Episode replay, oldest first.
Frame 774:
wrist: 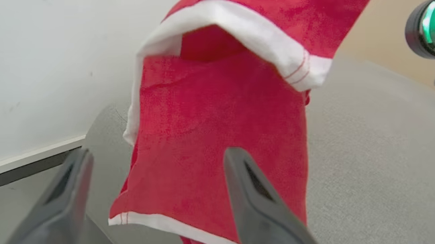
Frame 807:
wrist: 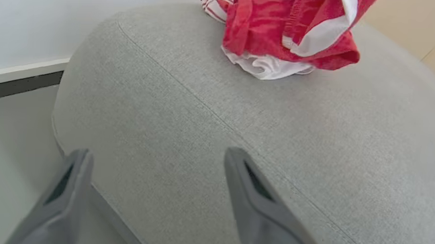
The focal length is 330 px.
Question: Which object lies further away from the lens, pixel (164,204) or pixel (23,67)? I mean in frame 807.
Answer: Pixel (23,67), I'd say.

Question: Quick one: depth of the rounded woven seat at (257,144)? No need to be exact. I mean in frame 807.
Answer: Roughly 377 millimeters.

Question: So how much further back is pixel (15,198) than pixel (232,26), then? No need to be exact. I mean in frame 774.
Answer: Roughly 551 millimeters farther from the camera.

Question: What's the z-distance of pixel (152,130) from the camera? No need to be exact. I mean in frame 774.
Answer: The depth is 175 millimeters.

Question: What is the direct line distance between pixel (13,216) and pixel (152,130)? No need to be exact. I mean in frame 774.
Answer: Looks like 672 millimeters.

